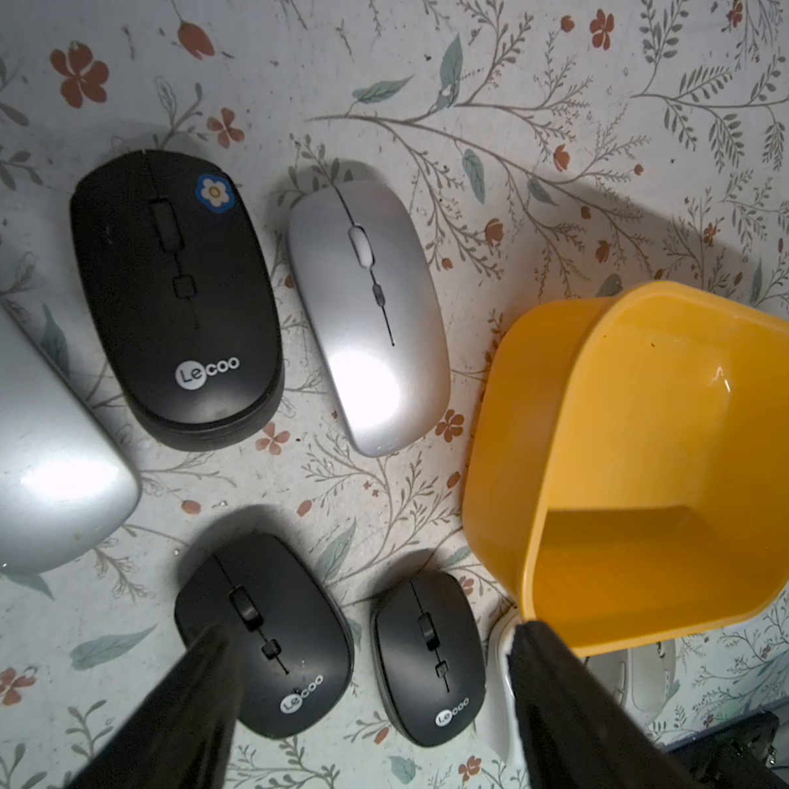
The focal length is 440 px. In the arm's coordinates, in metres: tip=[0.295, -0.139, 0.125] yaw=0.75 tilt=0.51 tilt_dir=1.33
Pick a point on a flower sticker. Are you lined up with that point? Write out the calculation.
Flower sticker: pixel (214, 194)
Going straight down, the gripper lands at: (261, 468)
Gap right in the picture ≈ -0.016 m
Gap up in the picture ≈ 0.101 m
Picture right, in the arm's axes = (cos(yaw), sin(yaw)) = (cos(0.75), sin(0.75)) = (0.732, 0.682)
Picture up, in the arm's axes = (-sin(yaw), cos(yaw)) = (-0.682, 0.732)
Move = gap right * picture right + gap up * picture up = -0.016 * (0.732, 0.682) + 0.101 * (-0.682, 0.732) = (-0.081, 0.063) m
Target = tip + move = (0.295, -0.139) + (-0.081, 0.063) = (0.214, -0.076) m
Length of the move = sqrt((-0.081)^2 + 0.063^2) = 0.103 m
Lined up (within 0.02 m)? 0.103 >= 0.02, so no
